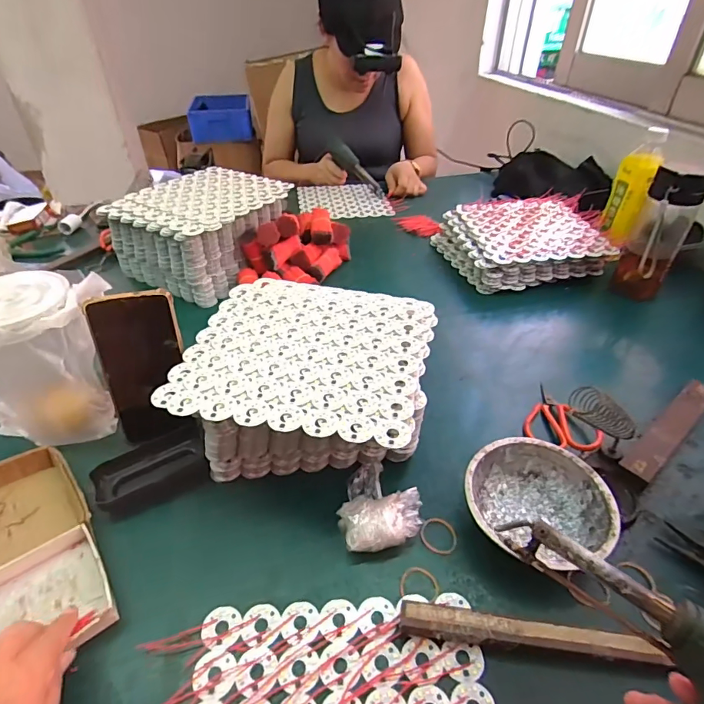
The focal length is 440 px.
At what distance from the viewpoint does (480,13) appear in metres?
1.34

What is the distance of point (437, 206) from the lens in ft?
3.37

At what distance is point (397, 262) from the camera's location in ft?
2.72

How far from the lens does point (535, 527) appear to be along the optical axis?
11.59 inches

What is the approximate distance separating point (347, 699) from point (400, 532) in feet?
0.41

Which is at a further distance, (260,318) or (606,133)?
(606,133)

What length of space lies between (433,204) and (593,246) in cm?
40.2

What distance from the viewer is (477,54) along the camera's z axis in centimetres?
137.3

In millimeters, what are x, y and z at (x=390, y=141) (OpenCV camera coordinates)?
(105, -579, 1224)

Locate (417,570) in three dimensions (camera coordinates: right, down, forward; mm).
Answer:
(57, 188, 382)

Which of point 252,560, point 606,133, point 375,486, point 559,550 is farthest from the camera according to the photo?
point 606,133

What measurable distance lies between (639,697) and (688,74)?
1.04 meters

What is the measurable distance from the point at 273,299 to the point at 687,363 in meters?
0.59

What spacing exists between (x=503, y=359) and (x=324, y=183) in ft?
2.48

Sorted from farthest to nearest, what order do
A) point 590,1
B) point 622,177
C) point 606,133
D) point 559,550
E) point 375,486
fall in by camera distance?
point 590,1
point 606,133
point 622,177
point 375,486
point 559,550

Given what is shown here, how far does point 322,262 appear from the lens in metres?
0.77

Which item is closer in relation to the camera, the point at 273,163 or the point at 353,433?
the point at 353,433

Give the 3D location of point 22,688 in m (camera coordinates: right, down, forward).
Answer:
(-0.198, 0.202, 0.267)

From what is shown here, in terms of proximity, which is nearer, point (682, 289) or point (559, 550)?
point (559, 550)

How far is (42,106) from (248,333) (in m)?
1.86

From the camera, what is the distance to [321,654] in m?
0.34

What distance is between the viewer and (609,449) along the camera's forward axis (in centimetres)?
46.0

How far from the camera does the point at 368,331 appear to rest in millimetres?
484
